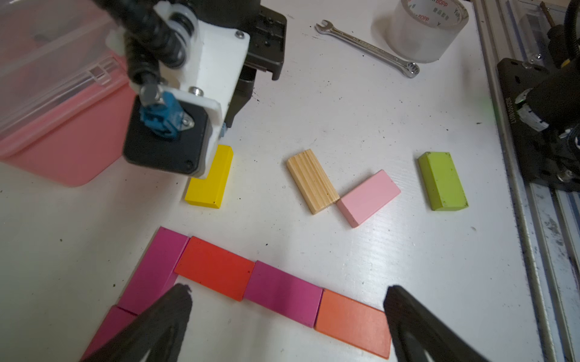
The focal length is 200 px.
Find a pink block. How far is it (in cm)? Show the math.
Location: (368, 198)
Edges: (344, 216), (392, 180)
Span in pixels = sqrt((392 - 344)**2 + (216 - 180)**2) = 60 px
Actual span ~ 6.1 cm
Distance = focal length * actual span / span in pixels = 200 * 6.1 / 60 = 20.3 cm
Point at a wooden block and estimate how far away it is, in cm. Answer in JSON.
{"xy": [312, 180], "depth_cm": 20.2}
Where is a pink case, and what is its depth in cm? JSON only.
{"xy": [62, 141], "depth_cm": 15.9}
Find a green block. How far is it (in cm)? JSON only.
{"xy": [443, 180], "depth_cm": 21.2}
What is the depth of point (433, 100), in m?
0.274
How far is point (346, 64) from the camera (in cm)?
28.7
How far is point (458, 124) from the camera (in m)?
0.262
